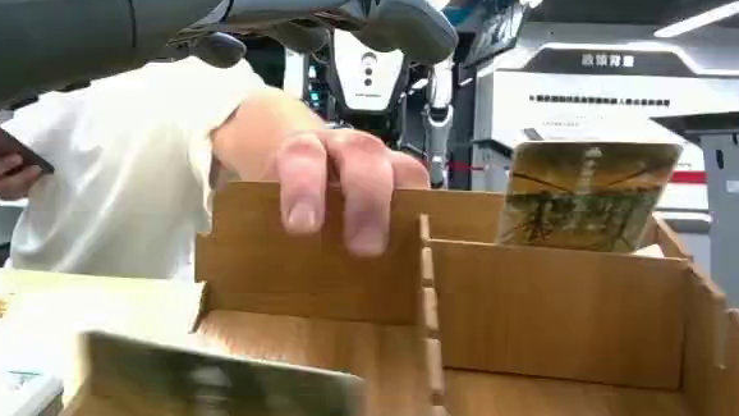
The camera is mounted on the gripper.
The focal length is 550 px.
Would the card at column 587, row 186 make it through a 10 cm-wide passage?
[1] Yes
[2] No
[1]
